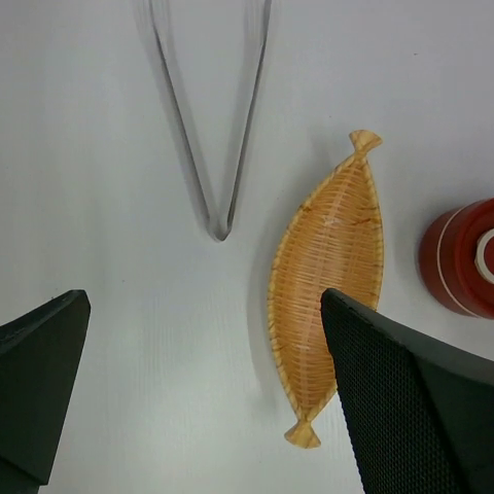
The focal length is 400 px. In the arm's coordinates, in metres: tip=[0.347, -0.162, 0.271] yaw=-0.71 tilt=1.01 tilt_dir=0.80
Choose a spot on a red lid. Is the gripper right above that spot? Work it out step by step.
Red lid: pixel (489, 241)
Spot straight below the gripper: (183, 301)
Error right in the picture: about 0.279 m
Error up in the picture: about 0.053 m
Picture right, in the arm's axes = (cos(yaw), sin(yaw)) = (cos(-0.71), sin(-0.71)) = (0.758, -0.652)
Picture up, in the arm's axes = (-sin(yaw), cos(yaw)) = (0.652, 0.758)
Move = error right * picture right + error up * picture up = 0.279 * (0.758, -0.652) + 0.053 * (0.652, 0.758) = (0.246, -0.142) m
Target = tip + move = (0.347, -0.162) + (0.246, -0.142) = (0.593, -0.304) m
Distance to move = sqrt(0.246^2 + (-0.142)^2) = 0.284 m
Lined up (within 0.02 m)? 0.284 >= 0.02, so no
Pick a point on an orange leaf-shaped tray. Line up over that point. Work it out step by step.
Orange leaf-shaped tray: pixel (331, 244)
Spot straight below the gripper: (183, 301)
Error right in the picture: about 0.151 m
Error up in the picture: about 0.056 m
Picture right, in the arm's axes = (cos(yaw), sin(yaw)) = (cos(-0.71), sin(-0.71)) = (0.758, -0.652)
Picture up, in the arm's axes = (-sin(yaw), cos(yaw)) = (0.652, 0.758)
Move = error right * picture right + error up * picture up = 0.151 * (0.758, -0.652) + 0.056 * (0.652, 0.758) = (0.151, -0.056) m
Target = tip + move = (0.347, -0.162) + (0.151, -0.056) = (0.498, -0.218) m
Distance to move = sqrt(0.151^2 + (-0.056)^2) = 0.161 m
Lined up before moving (within 0.02 m)? 0.161 >= 0.02, so no
